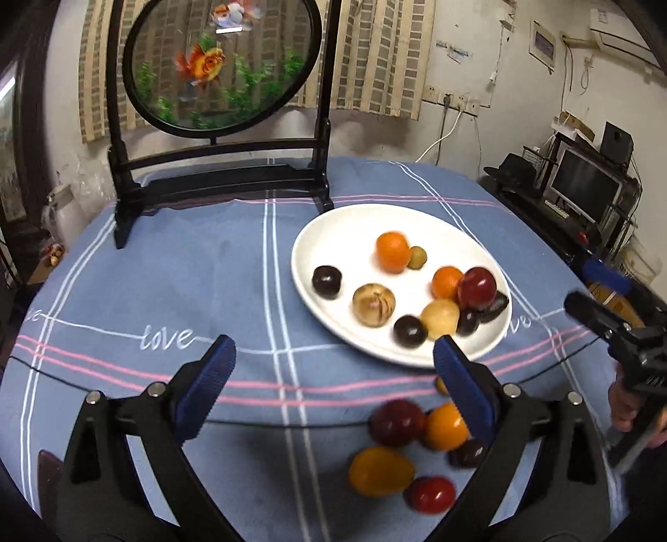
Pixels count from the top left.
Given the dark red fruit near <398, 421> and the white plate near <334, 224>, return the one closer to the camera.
dark red fruit
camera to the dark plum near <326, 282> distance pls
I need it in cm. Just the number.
24.1
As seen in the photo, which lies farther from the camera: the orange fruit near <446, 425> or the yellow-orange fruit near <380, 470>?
orange fruit
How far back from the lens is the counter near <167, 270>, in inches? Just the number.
10.4
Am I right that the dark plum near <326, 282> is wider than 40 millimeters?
No.
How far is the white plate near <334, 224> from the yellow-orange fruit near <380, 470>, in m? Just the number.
0.277
